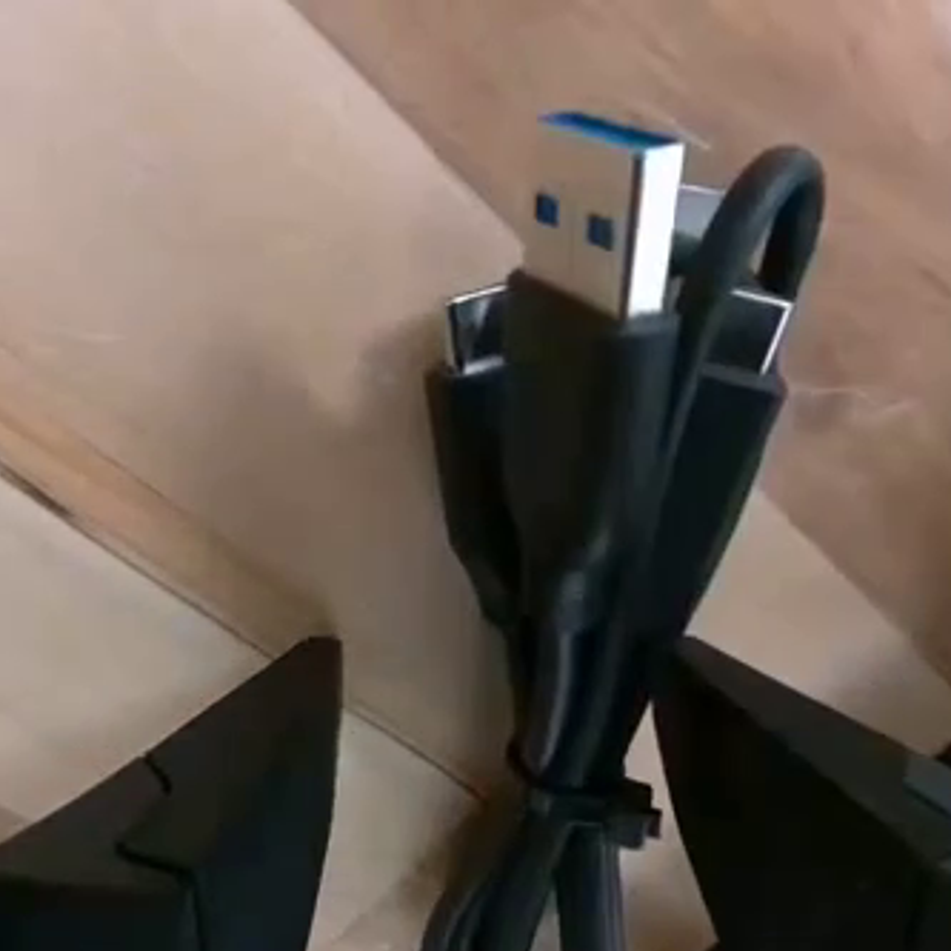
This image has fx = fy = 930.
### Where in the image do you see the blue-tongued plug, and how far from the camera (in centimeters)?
(615, 207), 6.9 cm

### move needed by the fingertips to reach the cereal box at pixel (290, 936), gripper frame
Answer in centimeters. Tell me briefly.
I can't find the cereal box in this picture.

